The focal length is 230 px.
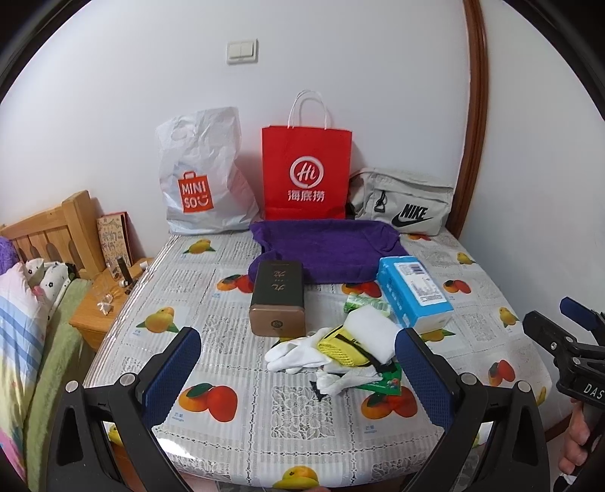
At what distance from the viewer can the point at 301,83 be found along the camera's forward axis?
52.3 cm

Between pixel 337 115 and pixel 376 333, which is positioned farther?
pixel 337 115

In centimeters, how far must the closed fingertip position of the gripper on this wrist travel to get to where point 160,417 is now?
8.9

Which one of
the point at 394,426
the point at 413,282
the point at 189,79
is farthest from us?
the point at 189,79

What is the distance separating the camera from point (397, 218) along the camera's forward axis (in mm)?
617

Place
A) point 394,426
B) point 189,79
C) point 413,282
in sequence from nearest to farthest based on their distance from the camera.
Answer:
point 394,426 → point 413,282 → point 189,79

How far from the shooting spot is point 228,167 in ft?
1.58

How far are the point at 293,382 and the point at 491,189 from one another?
33.17 inches

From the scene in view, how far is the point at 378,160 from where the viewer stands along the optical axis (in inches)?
26.27

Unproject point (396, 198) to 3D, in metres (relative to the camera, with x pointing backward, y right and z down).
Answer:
(-0.596, 0.277, -0.181)

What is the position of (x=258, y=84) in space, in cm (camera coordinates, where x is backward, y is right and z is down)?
(-51.6, -11.5, -50.9)

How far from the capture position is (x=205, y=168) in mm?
466

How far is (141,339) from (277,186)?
0.48 m

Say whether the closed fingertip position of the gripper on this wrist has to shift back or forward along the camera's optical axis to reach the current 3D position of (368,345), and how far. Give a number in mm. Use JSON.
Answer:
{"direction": "forward", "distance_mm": 146}

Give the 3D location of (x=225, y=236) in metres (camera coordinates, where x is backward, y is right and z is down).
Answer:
(-0.591, -0.192, -0.069)

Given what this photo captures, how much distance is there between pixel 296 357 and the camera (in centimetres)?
28.3

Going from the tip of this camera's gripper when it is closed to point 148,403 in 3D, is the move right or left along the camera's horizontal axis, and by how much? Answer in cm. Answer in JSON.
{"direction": "left", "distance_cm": 5.1}

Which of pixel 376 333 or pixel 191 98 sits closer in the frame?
pixel 376 333

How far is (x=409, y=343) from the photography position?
0.10 metres

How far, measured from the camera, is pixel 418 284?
0.38 meters

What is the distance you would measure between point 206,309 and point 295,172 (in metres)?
0.40

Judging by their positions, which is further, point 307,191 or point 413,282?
point 307,191

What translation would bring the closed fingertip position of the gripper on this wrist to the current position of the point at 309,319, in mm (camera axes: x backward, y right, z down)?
(-253, 18, 62)

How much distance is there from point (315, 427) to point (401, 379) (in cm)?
14.6

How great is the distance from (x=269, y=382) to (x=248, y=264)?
272 millimetres

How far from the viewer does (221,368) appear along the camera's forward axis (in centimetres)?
29.7

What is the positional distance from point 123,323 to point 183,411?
0.21 m
